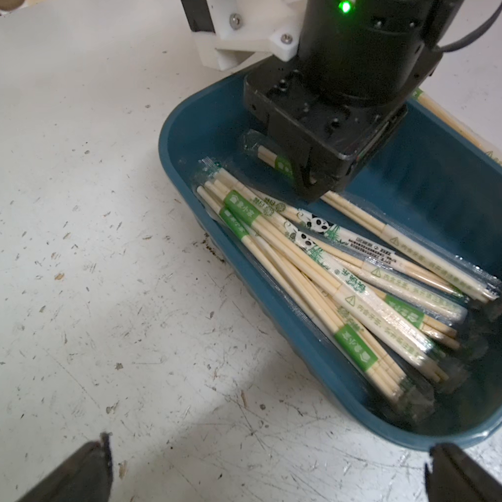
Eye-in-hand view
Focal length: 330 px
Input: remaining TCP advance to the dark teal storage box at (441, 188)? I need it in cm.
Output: 18.1 cm
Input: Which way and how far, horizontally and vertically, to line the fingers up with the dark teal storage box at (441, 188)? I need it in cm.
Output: right: 12.5 cm and up: 2.9 cm
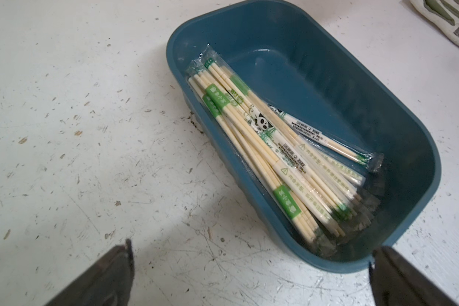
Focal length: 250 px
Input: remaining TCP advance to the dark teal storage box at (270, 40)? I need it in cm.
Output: 28.3 cm
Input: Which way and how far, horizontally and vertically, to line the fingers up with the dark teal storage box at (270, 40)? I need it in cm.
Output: right: 2.3 cm and up: 2.1 cm
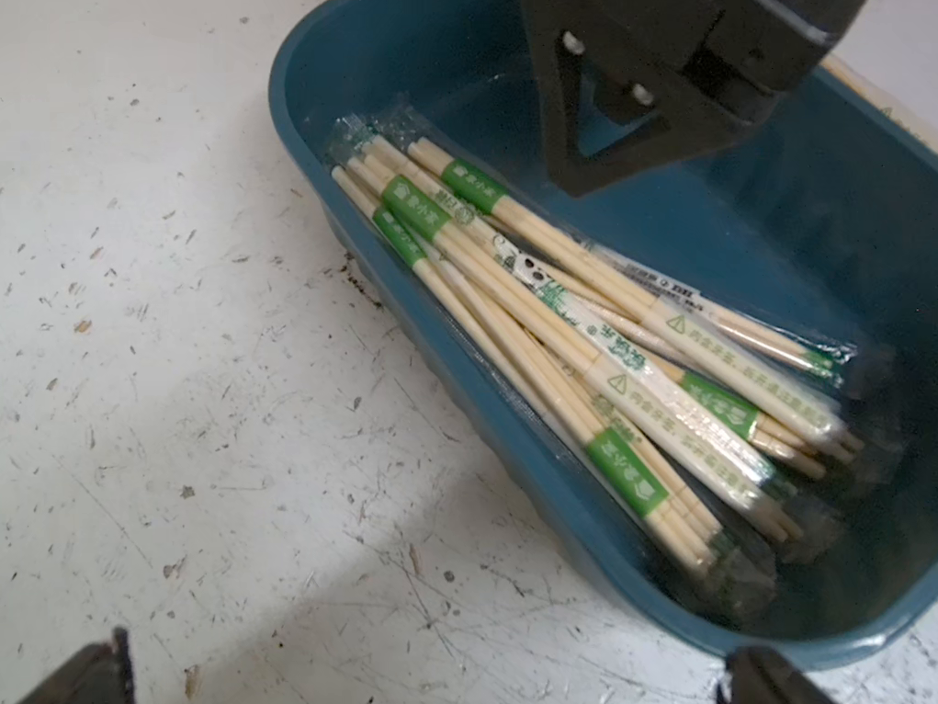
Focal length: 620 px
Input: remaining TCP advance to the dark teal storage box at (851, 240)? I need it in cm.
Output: 15.6 cm
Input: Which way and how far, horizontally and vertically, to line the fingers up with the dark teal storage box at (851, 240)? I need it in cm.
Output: right: 15.7 cm and up: 1.1 cm
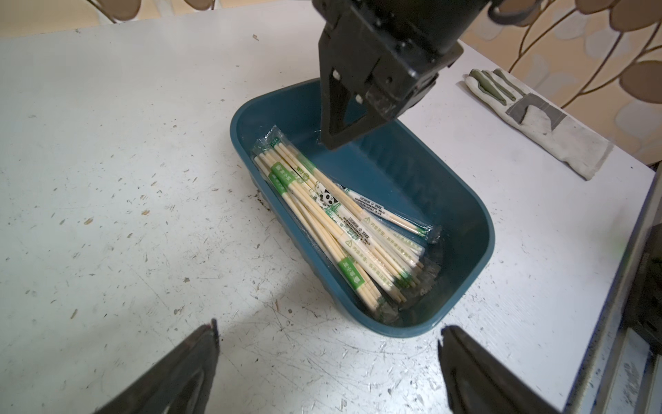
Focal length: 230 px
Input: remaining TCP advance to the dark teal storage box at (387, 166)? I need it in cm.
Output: 22.4 cm
